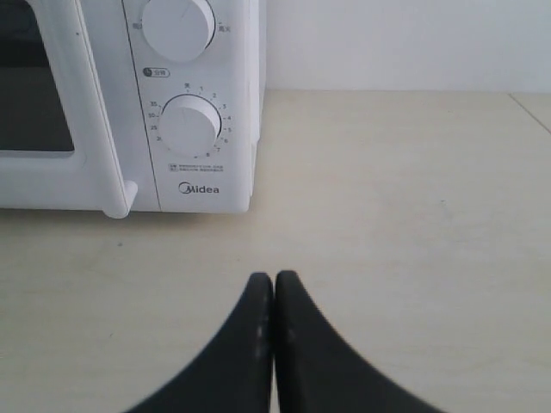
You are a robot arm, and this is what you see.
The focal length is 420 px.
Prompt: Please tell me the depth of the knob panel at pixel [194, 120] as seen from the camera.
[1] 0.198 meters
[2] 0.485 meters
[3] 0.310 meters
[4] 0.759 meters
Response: 3

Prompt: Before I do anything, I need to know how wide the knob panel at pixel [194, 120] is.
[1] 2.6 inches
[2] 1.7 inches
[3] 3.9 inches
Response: 2

